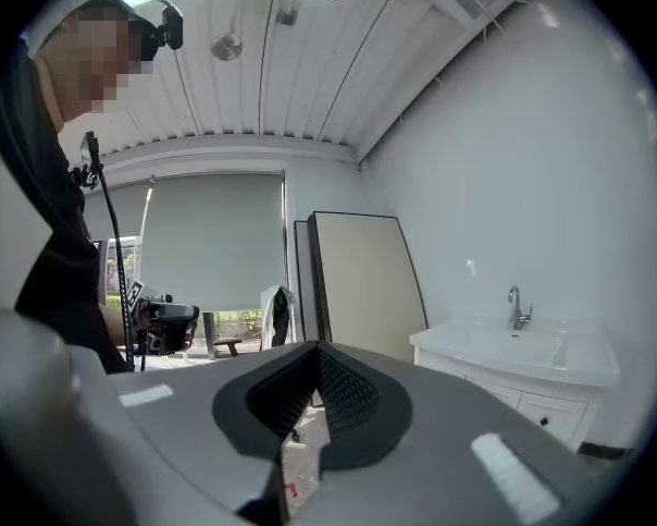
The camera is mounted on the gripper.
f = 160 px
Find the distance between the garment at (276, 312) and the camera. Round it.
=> 4 feet
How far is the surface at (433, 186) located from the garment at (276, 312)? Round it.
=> 5 feet
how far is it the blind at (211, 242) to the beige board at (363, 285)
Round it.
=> 5 feet
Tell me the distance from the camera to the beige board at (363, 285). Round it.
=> 4 feet
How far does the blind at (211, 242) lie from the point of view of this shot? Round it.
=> 5 feet
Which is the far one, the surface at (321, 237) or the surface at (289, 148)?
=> The surface at (289, 148)
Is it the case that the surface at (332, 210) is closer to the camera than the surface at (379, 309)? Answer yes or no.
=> No
